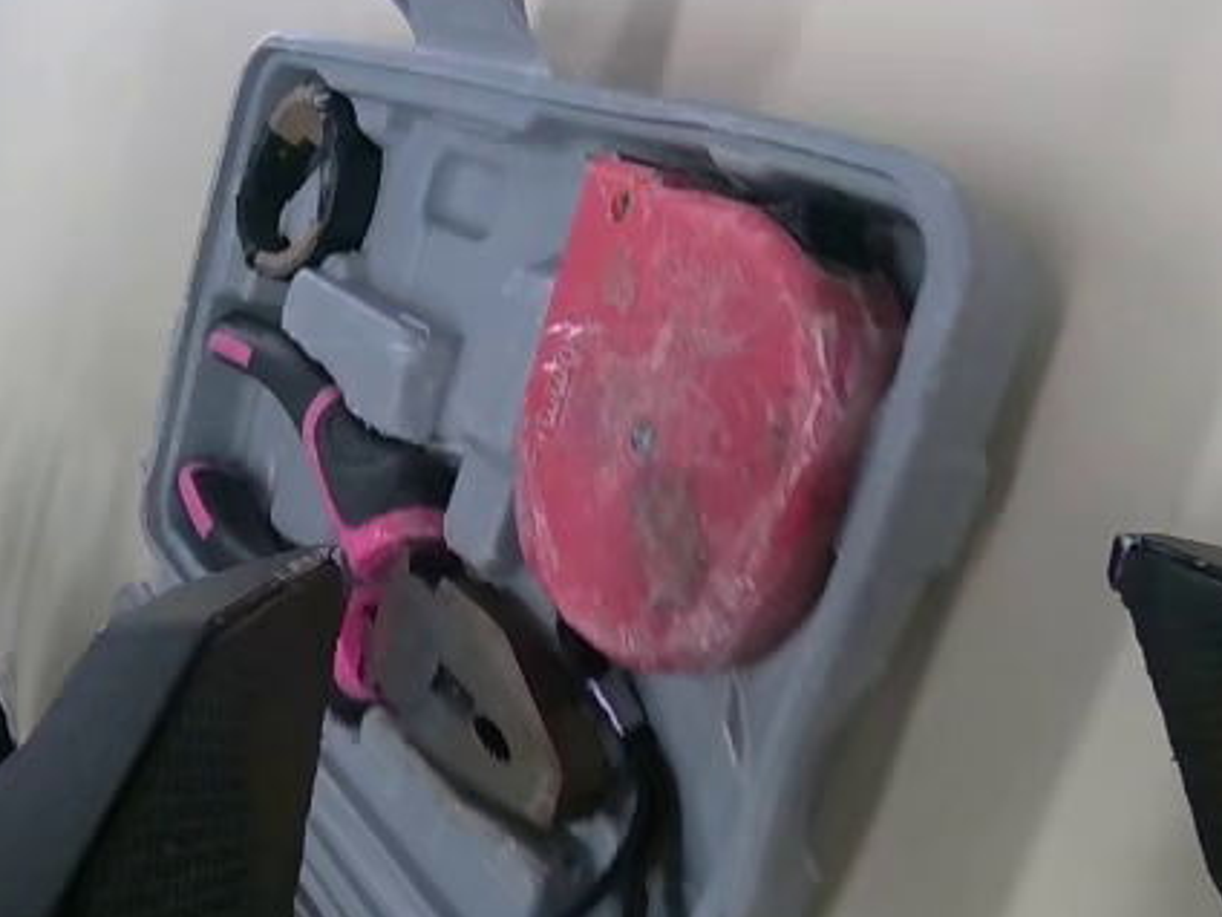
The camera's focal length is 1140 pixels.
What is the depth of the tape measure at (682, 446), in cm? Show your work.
Real span ≈ 5.6 cm
Endpoints: (613, 660), (761, 208)
Span in the image = √((761 - 613)² + (660 - 208)²) = 476 px
Distance from the camera = focal length · real span / span in the image = 1140 · 5.6 / 476 = 13.4 cm
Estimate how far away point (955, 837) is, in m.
0.12
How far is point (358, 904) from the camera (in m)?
0.19
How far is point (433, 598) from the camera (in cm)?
17.4
